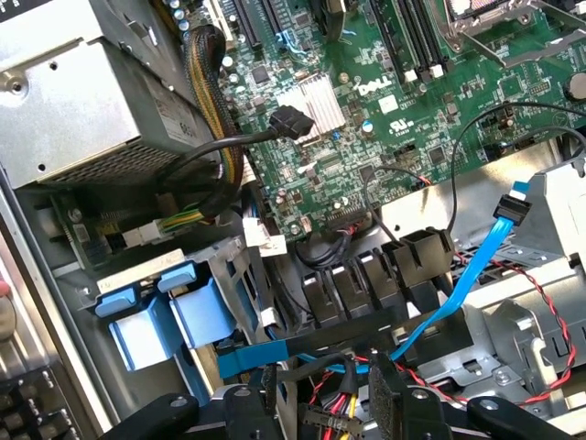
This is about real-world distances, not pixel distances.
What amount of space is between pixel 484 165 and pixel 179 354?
0.280 meters

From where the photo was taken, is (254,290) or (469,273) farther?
(254,290)

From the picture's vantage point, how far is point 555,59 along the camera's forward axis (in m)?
0.288

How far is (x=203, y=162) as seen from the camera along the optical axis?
27.2 centimetres

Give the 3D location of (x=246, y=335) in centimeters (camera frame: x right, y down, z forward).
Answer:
(-2.3, 5.6, 18.0)

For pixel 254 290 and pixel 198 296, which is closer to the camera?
pixel 198 296

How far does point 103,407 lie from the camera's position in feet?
0.531

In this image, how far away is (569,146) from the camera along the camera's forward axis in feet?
1.008

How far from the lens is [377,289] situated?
0.230 m

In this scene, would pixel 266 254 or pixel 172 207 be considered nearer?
pixel 266 254

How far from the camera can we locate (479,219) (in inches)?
12.29

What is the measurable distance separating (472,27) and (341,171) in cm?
15.1

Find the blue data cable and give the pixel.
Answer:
(459, 285)

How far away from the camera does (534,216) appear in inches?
9.24

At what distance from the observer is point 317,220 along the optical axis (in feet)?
0.994

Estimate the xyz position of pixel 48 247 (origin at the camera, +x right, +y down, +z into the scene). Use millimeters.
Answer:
(-115, 11, 168)

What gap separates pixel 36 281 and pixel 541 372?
231 millimetres

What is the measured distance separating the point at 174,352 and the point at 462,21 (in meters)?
0.313
